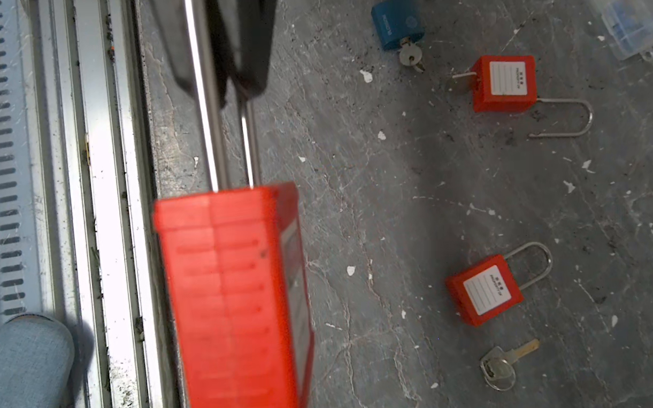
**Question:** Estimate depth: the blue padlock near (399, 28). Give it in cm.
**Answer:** That's 32.5 cm.

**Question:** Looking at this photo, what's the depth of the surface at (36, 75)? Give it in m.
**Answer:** Estimated at 0.313 m.

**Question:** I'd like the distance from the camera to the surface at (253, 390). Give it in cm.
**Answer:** 6.2 cm.

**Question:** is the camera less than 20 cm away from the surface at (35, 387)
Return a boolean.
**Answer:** false

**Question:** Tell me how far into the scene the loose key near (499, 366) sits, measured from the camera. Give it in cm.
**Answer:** 29.1 cm from the camera.

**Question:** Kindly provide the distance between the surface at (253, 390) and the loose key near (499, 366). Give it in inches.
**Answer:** roughly 11.5 in

